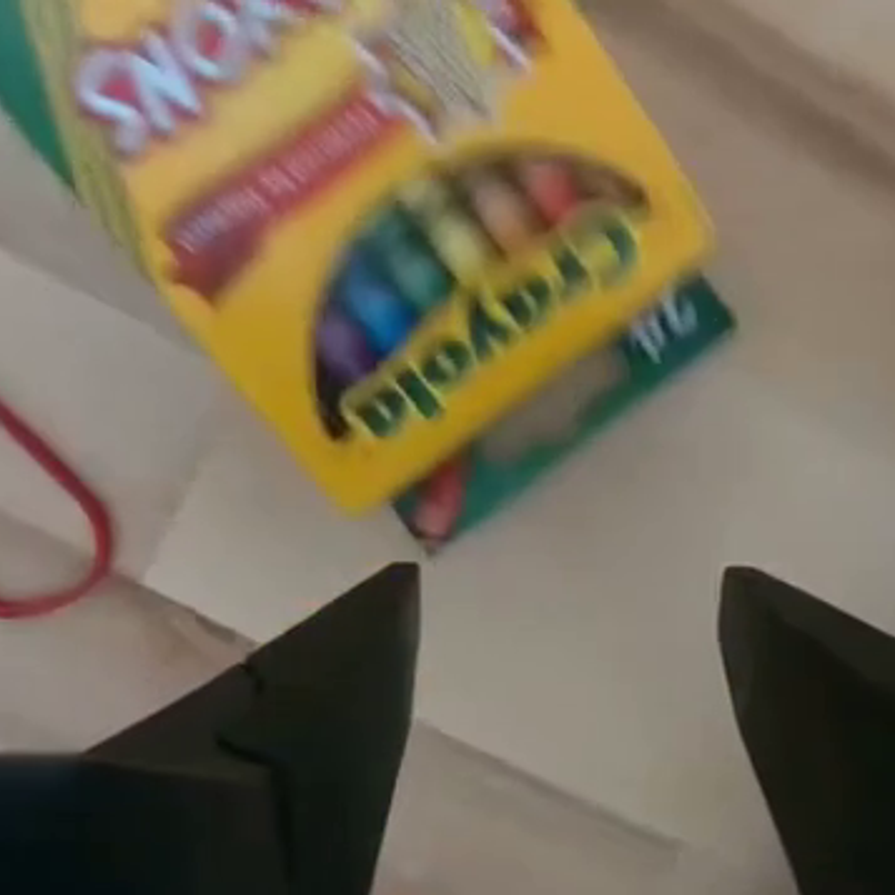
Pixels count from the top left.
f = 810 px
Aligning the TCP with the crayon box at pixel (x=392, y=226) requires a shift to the left.
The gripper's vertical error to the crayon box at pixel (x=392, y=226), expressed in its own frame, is 46mm up.
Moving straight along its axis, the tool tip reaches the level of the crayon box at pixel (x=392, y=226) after 24mm.
